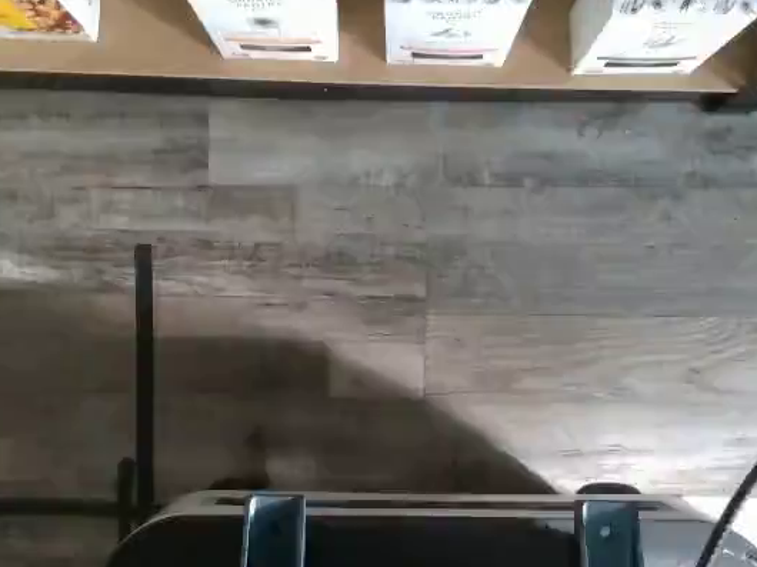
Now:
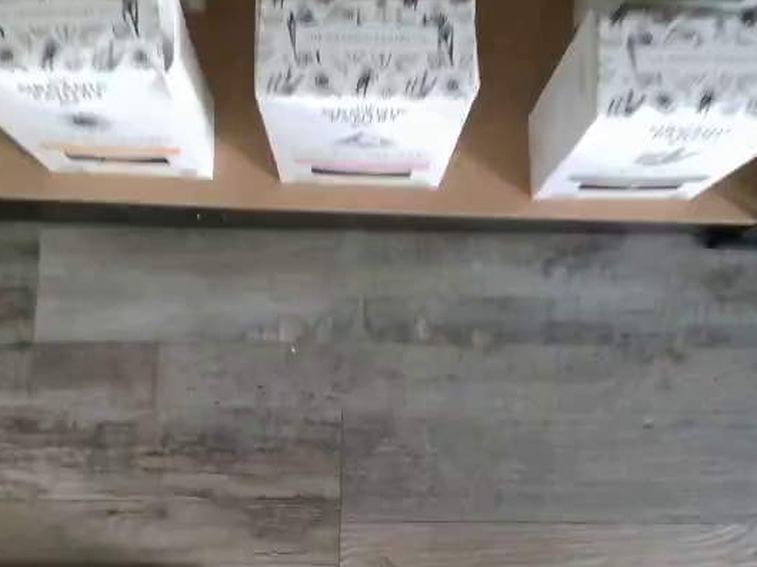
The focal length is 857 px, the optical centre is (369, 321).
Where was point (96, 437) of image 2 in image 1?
[254, 253]
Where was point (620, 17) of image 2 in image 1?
out of view
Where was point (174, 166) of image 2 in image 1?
[313, 53]
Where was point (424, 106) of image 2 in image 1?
[496, 8]
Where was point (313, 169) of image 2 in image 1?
[413, 53]
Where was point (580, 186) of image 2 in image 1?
[606, 64]
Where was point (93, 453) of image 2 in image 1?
[253, 264]
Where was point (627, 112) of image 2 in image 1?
[633, 11]
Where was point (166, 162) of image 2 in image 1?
[309, 50]
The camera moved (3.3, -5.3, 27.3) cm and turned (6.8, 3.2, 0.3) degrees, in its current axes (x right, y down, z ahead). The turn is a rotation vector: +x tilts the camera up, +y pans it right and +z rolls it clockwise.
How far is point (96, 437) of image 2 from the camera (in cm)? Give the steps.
In image 1: (254, 253)
Lens distortion: small
With the camera's turn undone = (254, 253) rotated by (-6.8, -3.2, -0.3) degrees = (205, 355)
Shift in x = 205 − 96 = 109 px
Pixels from centre = 205 − 369 = -164 px
Depth = (focal length × move right − pixels from centre × move ahead) / shift = (857 × 3.3 − (-164) × 27.3) / 109 = (2828.1 − (-4477.2)) / 109 = 7305.3 / 109 = 67.0 cm
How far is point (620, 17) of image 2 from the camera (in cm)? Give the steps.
In image 1: out of view, so can't triangulate
Estimated depth ≈ 47.0 cm
